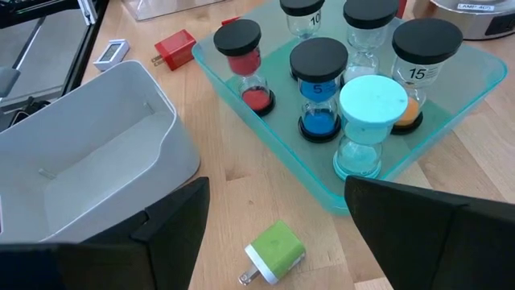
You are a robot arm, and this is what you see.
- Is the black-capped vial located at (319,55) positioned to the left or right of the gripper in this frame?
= right
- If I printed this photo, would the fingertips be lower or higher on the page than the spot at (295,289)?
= higher
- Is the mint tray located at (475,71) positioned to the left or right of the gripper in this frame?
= right
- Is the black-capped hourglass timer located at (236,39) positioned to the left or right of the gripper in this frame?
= left
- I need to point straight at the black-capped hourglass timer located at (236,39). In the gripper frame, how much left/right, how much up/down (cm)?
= left 2.9 and up 6.2
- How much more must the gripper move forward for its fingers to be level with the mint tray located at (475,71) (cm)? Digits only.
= 14.2
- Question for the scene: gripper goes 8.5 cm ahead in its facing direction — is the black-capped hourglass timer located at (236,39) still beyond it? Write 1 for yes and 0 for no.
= 1
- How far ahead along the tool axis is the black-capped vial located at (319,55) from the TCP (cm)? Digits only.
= 12.6
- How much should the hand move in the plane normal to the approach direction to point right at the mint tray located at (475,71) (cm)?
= right 18.2 and up 3.6
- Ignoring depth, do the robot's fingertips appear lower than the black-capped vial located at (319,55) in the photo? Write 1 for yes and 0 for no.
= 1
